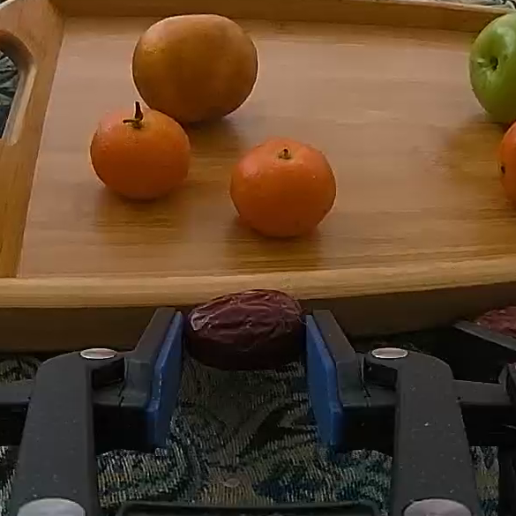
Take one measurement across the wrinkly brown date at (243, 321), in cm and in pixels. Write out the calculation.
True size ≈ 1.8 cm
Edge pixels: (243, 292), (243, 370)
Apparent size = 370 - 292 = 78 px
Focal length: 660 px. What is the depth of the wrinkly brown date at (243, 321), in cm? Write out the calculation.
Depth = focal length * true size / apparent size = 660 * 1.8 / 78 = 15.2 cm
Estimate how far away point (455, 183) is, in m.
0.264
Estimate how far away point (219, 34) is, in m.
0.257
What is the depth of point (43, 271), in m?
0.202
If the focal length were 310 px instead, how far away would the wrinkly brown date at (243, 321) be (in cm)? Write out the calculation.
Depth = focal length * true size / apparent size = 310 * 1.8 / 78 = 7.2 cm
